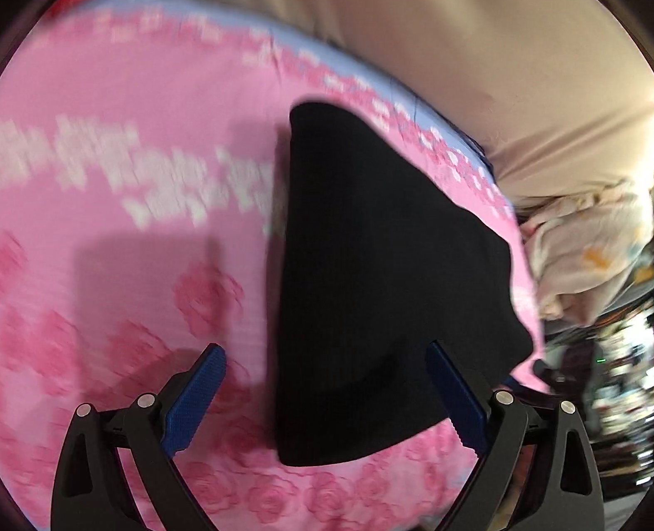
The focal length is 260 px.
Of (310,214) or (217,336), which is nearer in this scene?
(217,336)

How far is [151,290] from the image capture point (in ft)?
0.31

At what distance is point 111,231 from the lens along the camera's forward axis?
9.1 centimetres

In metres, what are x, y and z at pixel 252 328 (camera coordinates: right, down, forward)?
(-0.035, 0.030, 0.115)

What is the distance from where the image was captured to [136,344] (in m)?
0.08

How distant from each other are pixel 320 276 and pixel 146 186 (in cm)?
10.9

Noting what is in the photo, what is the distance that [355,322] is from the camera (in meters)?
0.12

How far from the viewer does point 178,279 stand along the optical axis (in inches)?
4.14

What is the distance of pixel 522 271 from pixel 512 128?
1.099 feet

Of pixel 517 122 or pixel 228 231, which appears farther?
pixel 517 122

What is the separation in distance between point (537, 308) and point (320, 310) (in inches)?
27.60

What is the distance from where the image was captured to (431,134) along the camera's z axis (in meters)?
0.41

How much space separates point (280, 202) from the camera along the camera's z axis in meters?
0.16

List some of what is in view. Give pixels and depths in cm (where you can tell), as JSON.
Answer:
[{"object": "pink rose bedspread", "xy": [118, 203], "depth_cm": 9.7}, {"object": "folded black pants", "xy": [380, 295]}]

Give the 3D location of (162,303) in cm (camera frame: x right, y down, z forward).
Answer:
(-7.3, 1.6, 9.5)

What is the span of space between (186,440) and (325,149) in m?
0.15

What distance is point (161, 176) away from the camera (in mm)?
118

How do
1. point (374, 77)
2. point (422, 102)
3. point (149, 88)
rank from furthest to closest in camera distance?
point (422, 102), point (374, 77), point (149, 88)
